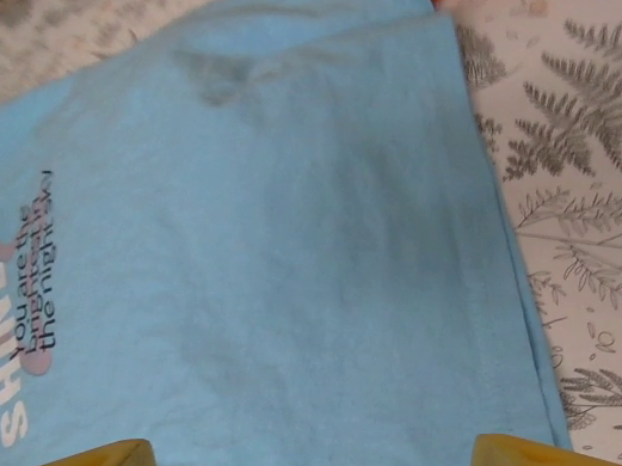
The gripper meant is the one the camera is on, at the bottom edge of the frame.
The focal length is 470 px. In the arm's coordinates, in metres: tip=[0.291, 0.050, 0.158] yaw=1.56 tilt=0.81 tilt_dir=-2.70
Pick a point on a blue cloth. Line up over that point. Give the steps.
Blue cloth: pixel (305, 305)
Going straight down, the gripper lands at: (439, 429)
Error right in the picture ≈ -0.069 m
Error up in the picture ≈ 0.068 m
Picture right, in the arm's axes = (cos(yaw), sin(yaw)) = (cos(1.56), sin(1.56)) = (0.011, 1.000)
Picture up, in the arm's axes = (-sin(yaw), cos(yaw)) = (-1.000, 0.011)
Move = error right × picture right + error up × picture up = -0.069 × (0.011, 1.000) + 0.068 × (-1.000, 0.011) = (-0.069, -0.068) m
Target = tip + move = (0.291, 0.050) + (-0.069, -0.068) = (0.222, -0.018) m
Distance to move = √((-0.069)² + (-0.068)²) = 0.097 m
Lined up before the move (within 0.02 m)? 0.097 ≥ 0.02, so no
